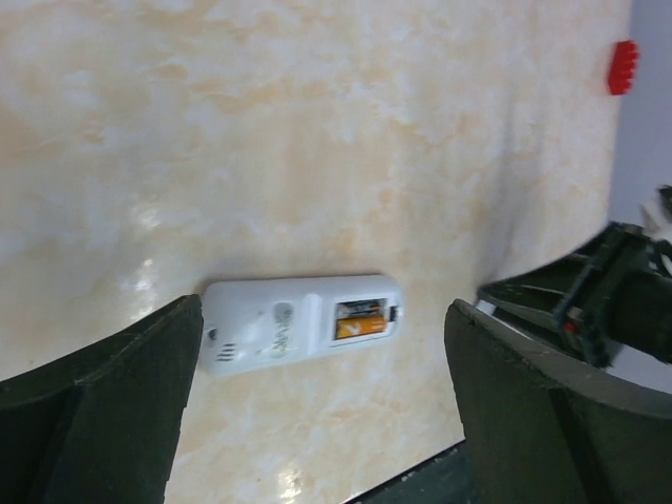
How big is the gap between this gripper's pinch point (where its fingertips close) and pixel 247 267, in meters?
0.092

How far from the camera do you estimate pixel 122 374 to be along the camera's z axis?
0.090m

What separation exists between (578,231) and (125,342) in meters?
0.606

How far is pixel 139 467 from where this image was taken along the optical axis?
99mm

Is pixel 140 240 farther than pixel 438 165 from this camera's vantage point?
No

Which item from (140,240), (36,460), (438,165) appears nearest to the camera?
(36,460)

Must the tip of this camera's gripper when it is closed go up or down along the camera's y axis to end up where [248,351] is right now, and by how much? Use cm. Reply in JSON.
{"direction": "down", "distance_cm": 2.7}

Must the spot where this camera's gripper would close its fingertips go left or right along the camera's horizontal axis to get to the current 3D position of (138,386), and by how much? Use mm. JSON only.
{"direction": "left", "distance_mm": 38}

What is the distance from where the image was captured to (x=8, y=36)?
0.151 metres

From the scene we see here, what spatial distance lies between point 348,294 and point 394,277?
2.72 inches

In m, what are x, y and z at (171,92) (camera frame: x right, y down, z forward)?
(-0.072, -0.069, 0.194)

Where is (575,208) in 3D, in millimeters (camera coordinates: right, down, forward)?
(300, -54, 575)

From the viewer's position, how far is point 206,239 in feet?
0.699

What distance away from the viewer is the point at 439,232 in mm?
357

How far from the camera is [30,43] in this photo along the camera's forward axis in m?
0.156

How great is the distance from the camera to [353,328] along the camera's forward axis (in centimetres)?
26.4

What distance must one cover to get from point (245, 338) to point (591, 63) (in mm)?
573

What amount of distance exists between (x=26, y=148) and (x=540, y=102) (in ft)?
1.510

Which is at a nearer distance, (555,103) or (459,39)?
(459,39)

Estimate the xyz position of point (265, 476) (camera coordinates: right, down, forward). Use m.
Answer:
(-0.040, 0.127, 0.254)

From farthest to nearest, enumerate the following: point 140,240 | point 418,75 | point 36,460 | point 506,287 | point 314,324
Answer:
point 506,287 → point 418,75 → point 314,324 → point 140,240 → point 36,460

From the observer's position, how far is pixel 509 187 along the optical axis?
1.436ft

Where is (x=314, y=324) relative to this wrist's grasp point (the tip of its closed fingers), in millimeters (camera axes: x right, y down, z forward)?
(-6, 19, 91)

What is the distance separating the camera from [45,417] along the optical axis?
6.5 centimetres

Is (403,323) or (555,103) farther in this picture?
(555,103)

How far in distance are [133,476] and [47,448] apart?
0.120 ft
